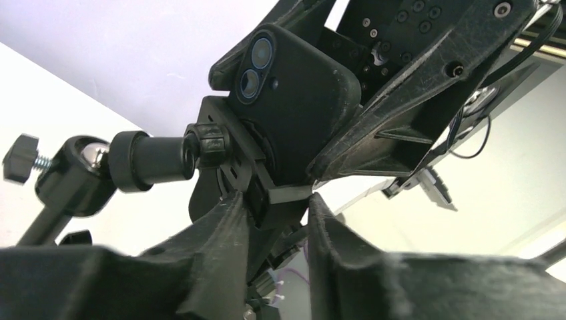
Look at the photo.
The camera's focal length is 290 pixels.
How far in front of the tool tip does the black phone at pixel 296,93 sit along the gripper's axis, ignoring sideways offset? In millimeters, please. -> 32 mm
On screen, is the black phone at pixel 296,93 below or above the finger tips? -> above
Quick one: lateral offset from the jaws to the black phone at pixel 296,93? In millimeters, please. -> 9 mm right
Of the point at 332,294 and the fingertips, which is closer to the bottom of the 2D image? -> the point at 332,294
